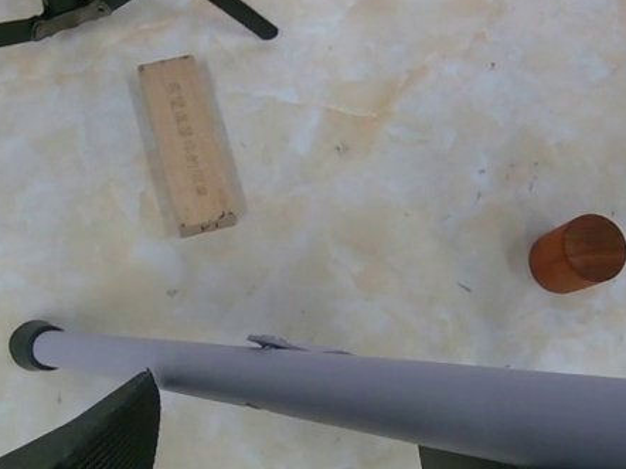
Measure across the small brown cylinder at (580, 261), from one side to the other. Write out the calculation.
Real size ≈ 2.8 cm
Opposite edges: (562, 225), (593, 286)
Size in the image = √((593 - 562)² + (286 - 225)²) = 68 px
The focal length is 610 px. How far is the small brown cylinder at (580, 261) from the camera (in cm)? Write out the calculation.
Distance = focal length × real size / size in the image = 610 × 2.8 / 68 = 25.1 cm
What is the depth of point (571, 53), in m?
0.299
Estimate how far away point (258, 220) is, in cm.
27.0
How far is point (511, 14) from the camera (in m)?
0.299
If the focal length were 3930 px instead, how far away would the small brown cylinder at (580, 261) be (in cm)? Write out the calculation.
Distance = focal length × real size / size in the image = 3930 × 2.8 / 68 = 161.8 cm
